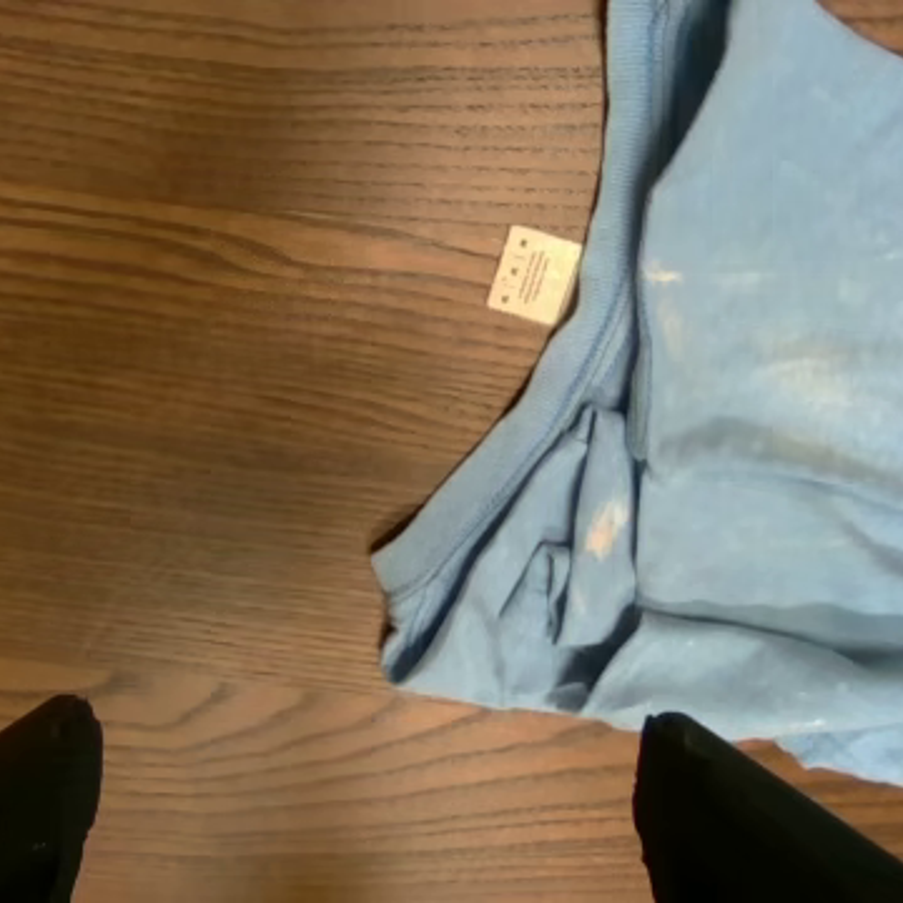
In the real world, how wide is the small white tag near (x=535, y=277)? 0.023 m
